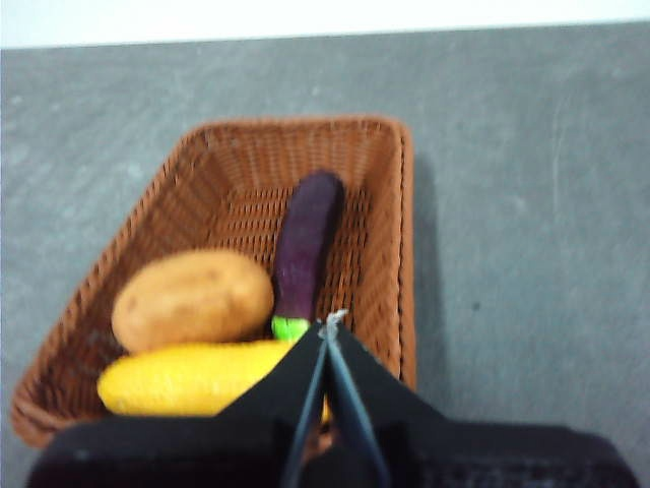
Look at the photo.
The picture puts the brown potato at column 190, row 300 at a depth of 25.4cm.
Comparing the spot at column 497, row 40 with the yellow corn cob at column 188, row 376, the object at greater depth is the spot at column 497, row 40.
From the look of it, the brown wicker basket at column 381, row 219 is 32.7cm from the camera.
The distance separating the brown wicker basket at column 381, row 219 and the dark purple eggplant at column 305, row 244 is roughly 5.9cm.
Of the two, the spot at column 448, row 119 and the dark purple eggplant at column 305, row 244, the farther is the spot at column 448, row 119.
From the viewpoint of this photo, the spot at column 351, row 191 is 40.5cm away.
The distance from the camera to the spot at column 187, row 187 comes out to 37.3cm.
